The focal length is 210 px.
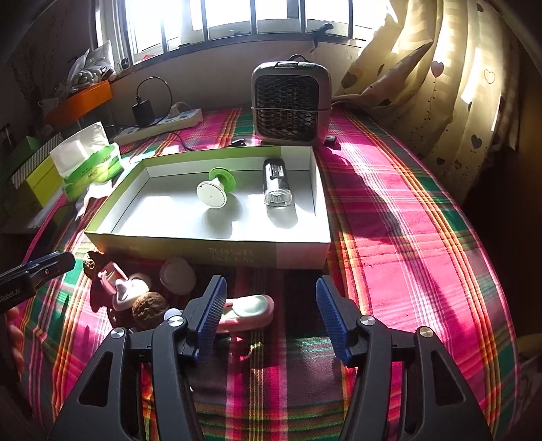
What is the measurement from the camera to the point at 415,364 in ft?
0.16

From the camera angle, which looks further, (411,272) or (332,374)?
(411,272)

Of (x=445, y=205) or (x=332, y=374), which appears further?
(x=445, y=205)

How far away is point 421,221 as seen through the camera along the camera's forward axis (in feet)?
0.62

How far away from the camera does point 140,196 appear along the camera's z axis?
0.24 meters

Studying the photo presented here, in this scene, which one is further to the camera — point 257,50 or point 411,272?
point 257,50

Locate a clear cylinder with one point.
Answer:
(276, 185)

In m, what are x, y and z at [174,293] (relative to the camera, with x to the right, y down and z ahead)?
(-0.074, 0.052, 0.147)

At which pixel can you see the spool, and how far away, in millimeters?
(213, 189), 190 millimeters

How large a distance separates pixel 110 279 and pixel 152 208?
113 millimetres

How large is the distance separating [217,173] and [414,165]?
0.994 ft

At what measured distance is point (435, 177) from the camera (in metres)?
0.25

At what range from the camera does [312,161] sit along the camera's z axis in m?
0.22

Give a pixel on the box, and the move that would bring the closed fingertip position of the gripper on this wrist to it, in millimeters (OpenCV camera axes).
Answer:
[210,251], offset (-45, -19, 21)

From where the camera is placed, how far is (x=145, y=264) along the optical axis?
173 mm

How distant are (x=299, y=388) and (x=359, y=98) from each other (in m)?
0.55

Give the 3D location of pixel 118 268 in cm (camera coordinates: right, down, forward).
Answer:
(-12.3, 3.3, 13.5)

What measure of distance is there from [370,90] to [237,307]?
20.39 inches

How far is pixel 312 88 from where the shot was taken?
0.22m

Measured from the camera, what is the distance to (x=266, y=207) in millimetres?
212

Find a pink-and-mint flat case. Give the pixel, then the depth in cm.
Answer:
[249, 310], 12.2 cm
